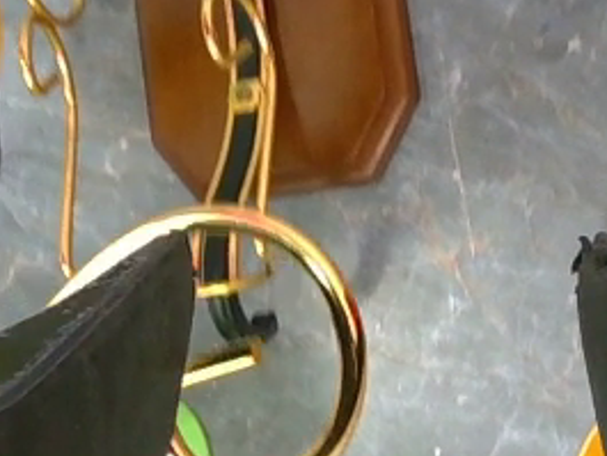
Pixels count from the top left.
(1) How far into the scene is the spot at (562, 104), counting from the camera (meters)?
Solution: 0.377 meters.
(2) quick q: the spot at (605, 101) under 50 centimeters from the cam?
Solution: Yes.
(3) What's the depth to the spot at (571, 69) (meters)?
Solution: 0.374 meters.
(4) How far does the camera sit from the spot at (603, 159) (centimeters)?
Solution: 37.1 centimeters.
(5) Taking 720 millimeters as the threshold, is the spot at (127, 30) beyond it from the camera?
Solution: No.
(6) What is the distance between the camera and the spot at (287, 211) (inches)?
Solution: 17.1 inches.
